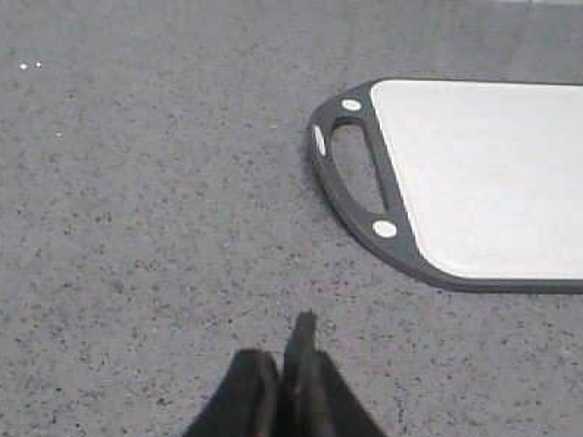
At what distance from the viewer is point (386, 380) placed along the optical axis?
37.1 cm

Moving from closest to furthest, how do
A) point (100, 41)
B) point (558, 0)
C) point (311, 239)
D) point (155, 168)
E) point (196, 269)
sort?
point (196, 269), point (311, 239), point (155, 168), point (100, 41), point (558, 0)

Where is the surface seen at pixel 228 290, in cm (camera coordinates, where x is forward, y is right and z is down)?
(40.9, -3.6, 4.1)

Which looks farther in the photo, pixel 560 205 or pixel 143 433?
pixel 560 205

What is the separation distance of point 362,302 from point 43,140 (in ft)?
0.834

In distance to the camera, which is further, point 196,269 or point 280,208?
point 280,208

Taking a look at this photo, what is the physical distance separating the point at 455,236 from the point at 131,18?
379 mm

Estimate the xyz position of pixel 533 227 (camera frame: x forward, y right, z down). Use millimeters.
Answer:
(471, 157, 6)

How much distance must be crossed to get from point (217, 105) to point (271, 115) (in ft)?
0.142

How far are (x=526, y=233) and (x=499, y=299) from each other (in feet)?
0.202

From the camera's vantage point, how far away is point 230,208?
0.466 metres

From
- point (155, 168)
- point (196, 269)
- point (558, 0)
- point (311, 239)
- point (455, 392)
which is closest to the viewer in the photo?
point (455, 392)

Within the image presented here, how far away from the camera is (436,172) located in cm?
50.8

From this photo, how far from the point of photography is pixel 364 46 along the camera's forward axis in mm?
665

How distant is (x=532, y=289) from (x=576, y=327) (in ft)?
0.107

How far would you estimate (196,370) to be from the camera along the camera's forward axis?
364mm

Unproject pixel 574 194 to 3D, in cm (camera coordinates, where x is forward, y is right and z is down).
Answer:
(50.2, 19.6, -1.6)

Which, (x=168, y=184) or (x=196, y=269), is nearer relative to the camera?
(x=196, y=269)

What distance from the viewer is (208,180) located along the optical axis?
487 millimetres

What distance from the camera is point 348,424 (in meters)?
0.091

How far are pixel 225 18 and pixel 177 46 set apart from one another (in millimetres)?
76

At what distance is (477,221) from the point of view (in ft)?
1.541

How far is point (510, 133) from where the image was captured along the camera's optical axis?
558 millimetres
